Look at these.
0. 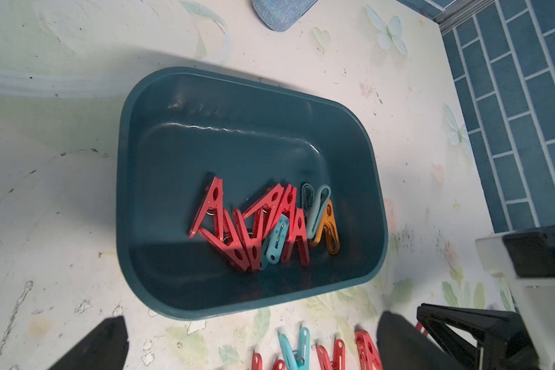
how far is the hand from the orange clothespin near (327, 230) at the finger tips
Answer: 22.9 centimeters.
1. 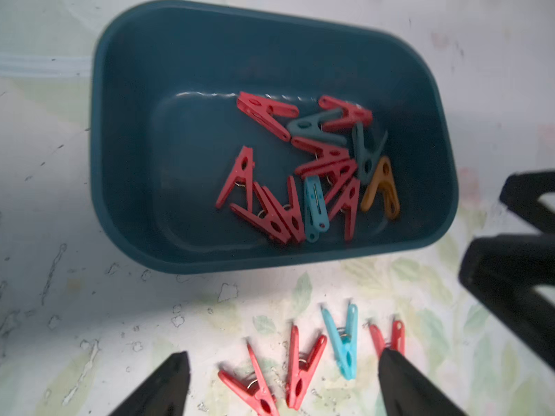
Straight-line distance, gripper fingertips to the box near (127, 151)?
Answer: 15.8 centimeters.
